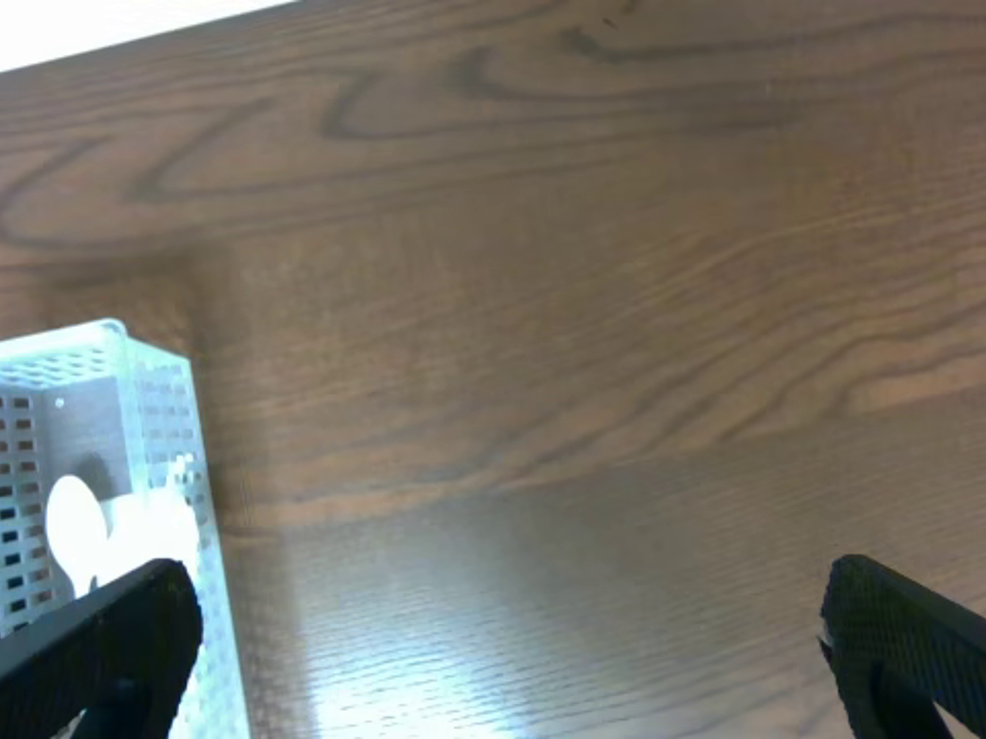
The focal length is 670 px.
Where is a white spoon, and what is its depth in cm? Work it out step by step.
Location: (77, 522)
Endpoints: (48, 536), (105, 536)
Apparent span = 105 - 48 = 57 px
True span ≈ 3.4 cm
Depth = focal length * true span / apparent span = 670 * 3.4 / 57 = 40.0 cm
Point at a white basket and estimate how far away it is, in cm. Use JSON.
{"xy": [66, 401], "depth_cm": 43.4}
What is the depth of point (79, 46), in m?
0.454
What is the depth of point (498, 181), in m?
0.434
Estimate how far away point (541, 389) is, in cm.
42.0
